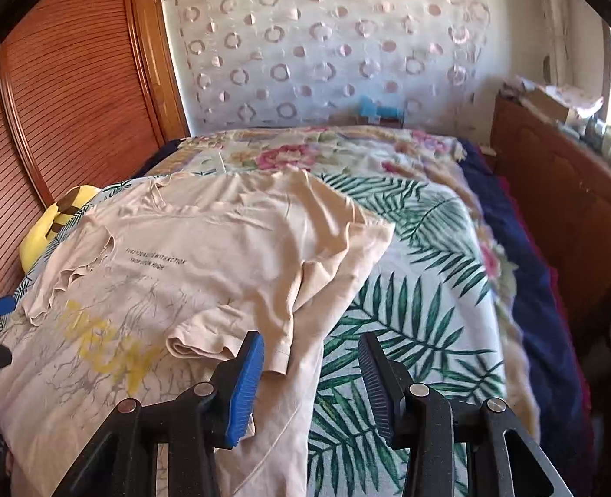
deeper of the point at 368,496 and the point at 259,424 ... the point at 259,424
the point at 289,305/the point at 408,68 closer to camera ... the point at 289,305
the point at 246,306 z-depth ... 182 millimeters
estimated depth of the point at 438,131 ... 1687 millimeters
